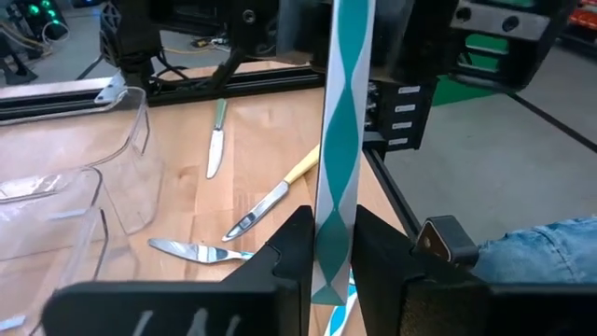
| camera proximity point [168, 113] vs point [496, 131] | point [168, 113] |
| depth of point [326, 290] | 9.1cm |
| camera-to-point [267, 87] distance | 59.7cm |
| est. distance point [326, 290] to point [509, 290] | 6.3cm |
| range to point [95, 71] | 321.4cm |
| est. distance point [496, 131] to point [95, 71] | 376.4cm |
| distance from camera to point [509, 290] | 3.4cm |
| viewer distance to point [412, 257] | 6.8cm |
